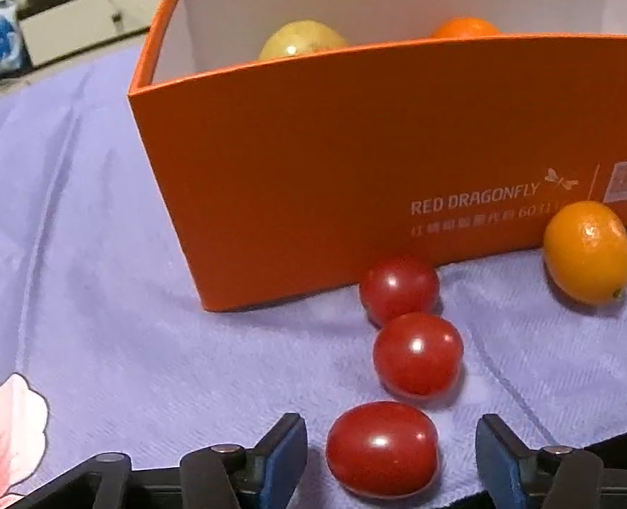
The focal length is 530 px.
The camera is separated from point (191, 5) by eleven inches.
Taking depth into account, point (93, 230) and the tomato at (383, 449) are eight inches apart.
Along the camera's viewing axis, the tomato at (383, 449) is five inches out.
